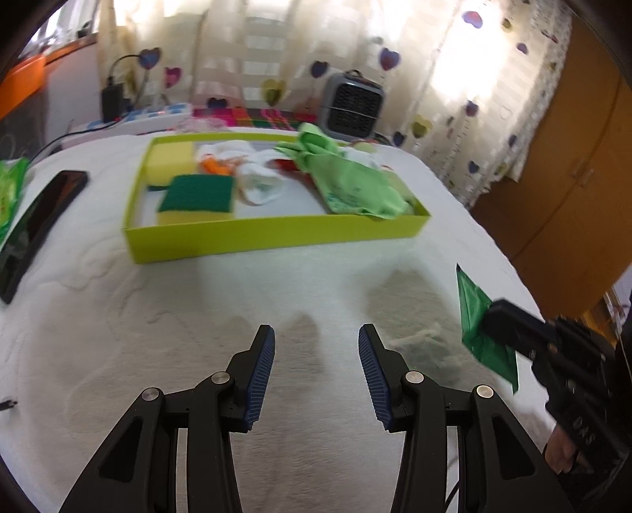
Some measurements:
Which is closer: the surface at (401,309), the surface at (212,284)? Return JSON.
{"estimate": "surface at (212,284)"}

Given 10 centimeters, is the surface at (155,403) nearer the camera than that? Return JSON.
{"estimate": true}

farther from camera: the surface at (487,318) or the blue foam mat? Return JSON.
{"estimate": null}

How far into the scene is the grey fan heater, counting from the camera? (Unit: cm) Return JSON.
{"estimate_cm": 36.6}

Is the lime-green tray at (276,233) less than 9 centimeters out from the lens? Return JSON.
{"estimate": false}

